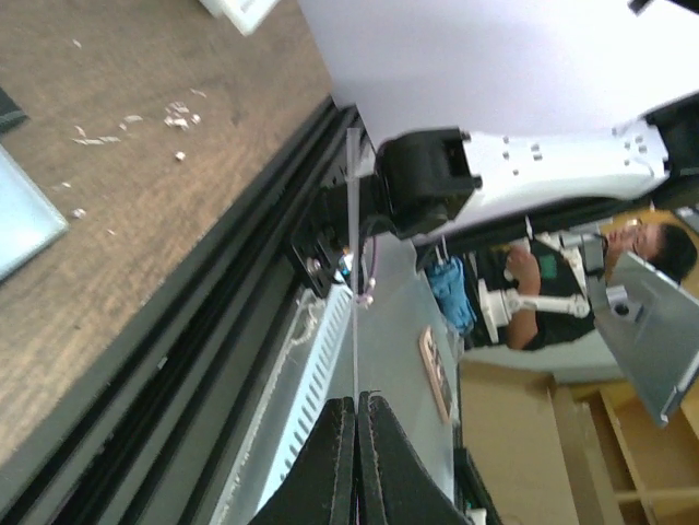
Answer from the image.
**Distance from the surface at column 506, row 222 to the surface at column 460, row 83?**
~9.7 in

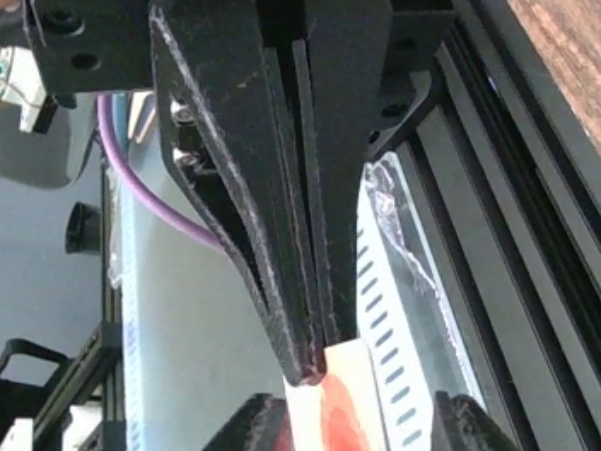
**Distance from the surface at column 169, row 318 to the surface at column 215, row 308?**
~3.9 in

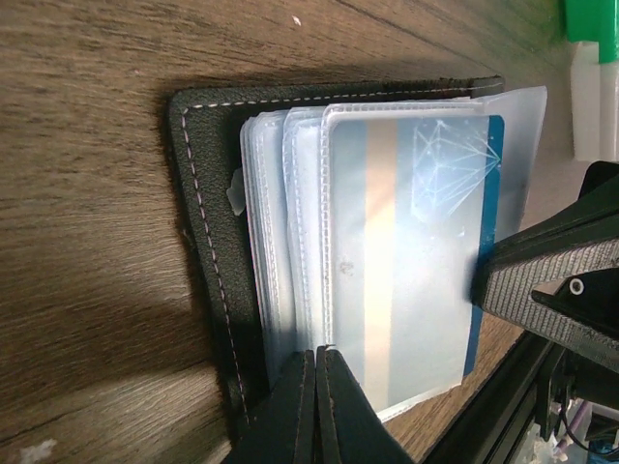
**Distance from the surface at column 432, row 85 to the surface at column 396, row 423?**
~5.1 in

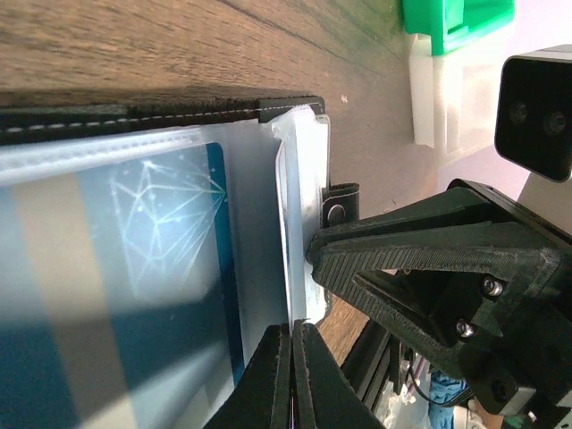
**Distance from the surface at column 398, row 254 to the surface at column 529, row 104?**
~3.0 in

